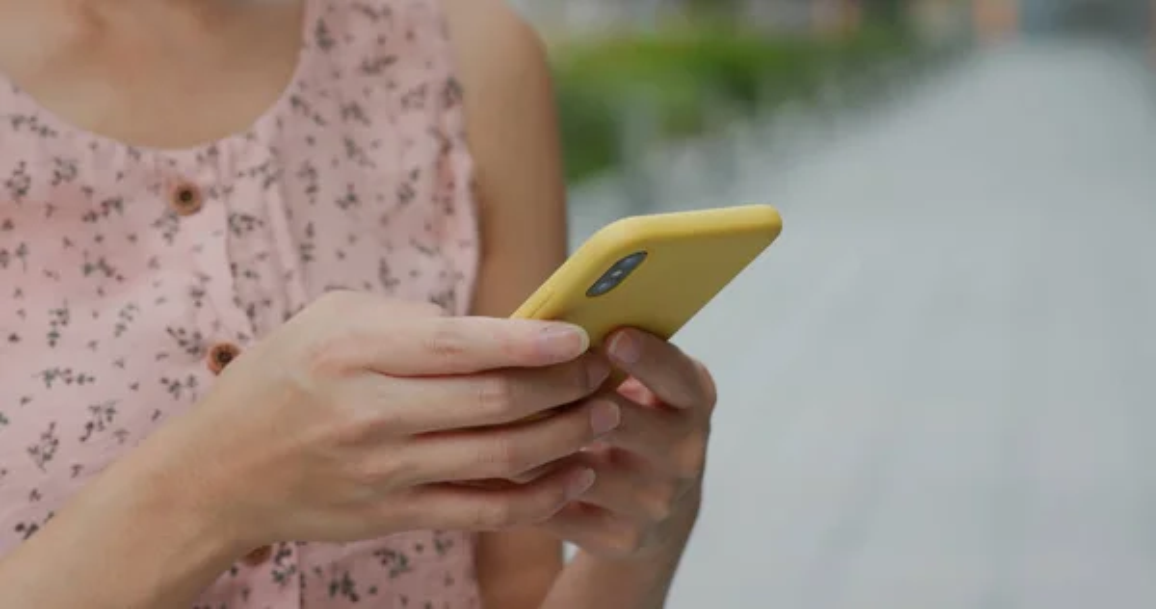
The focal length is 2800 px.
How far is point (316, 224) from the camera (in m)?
1.136
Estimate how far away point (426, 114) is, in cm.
117.7
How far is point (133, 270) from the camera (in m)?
1.094
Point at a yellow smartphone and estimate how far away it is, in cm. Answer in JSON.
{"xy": [654, 270], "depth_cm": 94.3}
